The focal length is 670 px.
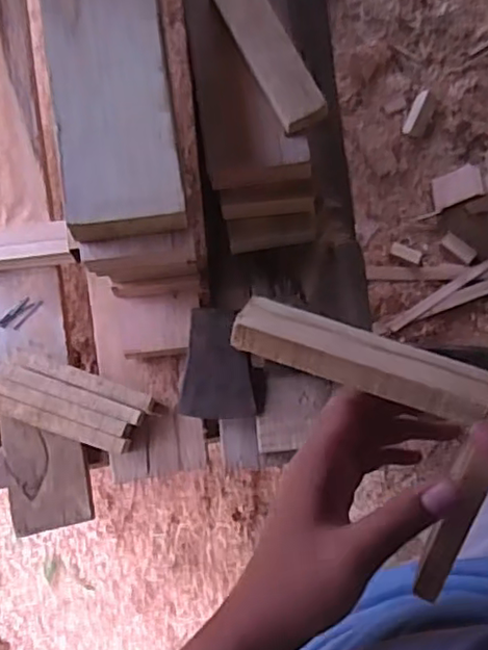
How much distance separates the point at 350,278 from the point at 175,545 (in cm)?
80.8

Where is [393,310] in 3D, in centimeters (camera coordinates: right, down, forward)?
(30.2, -2.9, 133.7)

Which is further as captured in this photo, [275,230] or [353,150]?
[353,150]

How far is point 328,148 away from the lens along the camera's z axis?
0.694 metres

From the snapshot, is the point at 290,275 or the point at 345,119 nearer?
the point at 290,275

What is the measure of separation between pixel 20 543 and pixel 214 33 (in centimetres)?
122.4

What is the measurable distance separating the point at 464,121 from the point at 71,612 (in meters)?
1.376

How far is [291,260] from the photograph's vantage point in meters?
0.673

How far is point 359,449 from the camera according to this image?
0.407 m

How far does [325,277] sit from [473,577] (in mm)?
308

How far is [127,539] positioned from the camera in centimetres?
127.4

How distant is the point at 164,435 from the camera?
2.183 feet

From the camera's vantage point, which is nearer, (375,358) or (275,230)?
(375,358)

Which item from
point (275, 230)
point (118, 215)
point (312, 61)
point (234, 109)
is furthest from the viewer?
point (312, 61)

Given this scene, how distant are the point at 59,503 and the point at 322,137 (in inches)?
17.69

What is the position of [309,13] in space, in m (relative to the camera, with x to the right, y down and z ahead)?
(0.070, -0.326, 0.727)

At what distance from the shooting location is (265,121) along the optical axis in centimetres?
52.2

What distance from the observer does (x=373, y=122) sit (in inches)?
56.58

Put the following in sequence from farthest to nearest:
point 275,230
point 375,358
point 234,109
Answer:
point 275,230, point 234,109, point 375,358

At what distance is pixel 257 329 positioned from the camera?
34.1cm

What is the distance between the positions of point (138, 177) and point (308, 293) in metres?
0.242

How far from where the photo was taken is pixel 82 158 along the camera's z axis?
0.469 m

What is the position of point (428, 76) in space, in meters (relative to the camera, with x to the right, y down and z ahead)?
(0.399, -0.535, 1.464)
